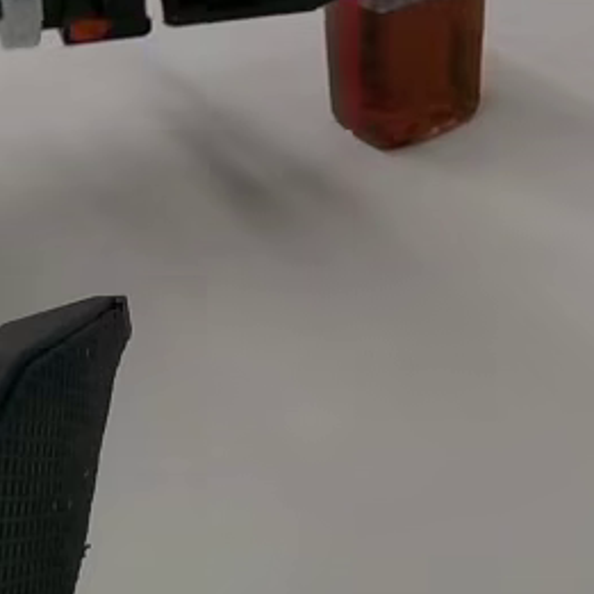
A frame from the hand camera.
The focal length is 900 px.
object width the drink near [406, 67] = 6 centimetres
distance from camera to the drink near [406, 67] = 33 centimetres
